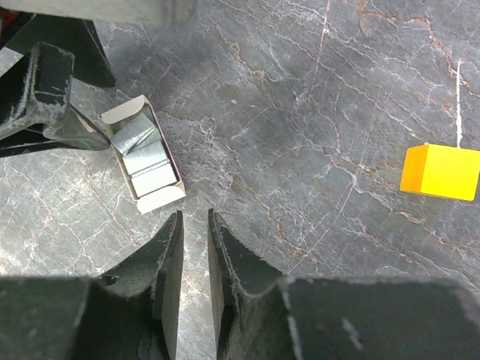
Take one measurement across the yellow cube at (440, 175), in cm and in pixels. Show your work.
Physical size ≈ 2.5 cm
Opposite edges: (438, 195), (445, 145)
Apparent size = √((445 − 438)² + (195 − 145)²) = 50 px
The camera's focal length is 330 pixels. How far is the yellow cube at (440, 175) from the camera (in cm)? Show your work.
Distance = focal length × physical size / apparent size = 330 × 2.5 / 50 = 16.5 cm
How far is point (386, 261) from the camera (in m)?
0.19
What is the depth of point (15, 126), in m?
0.09
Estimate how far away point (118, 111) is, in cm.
20.0
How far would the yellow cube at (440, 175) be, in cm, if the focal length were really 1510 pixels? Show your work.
Distance = focal length × physical size / apparent size = 1510 × 2.5 / 50 = 75.5 cm
